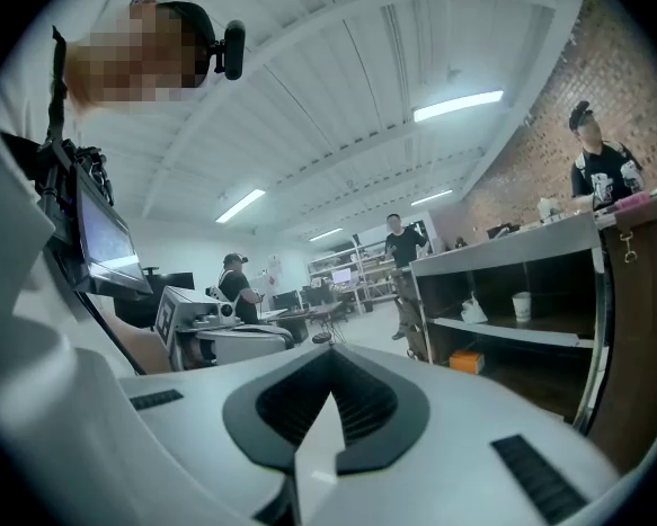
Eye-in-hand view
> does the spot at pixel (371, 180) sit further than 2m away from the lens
Yes
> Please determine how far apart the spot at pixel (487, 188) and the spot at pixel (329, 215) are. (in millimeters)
3757
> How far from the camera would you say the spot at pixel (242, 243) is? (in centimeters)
375.7
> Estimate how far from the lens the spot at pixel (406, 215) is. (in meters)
4.206
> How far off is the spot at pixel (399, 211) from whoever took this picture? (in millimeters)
4256
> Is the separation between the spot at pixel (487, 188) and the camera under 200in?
Yes
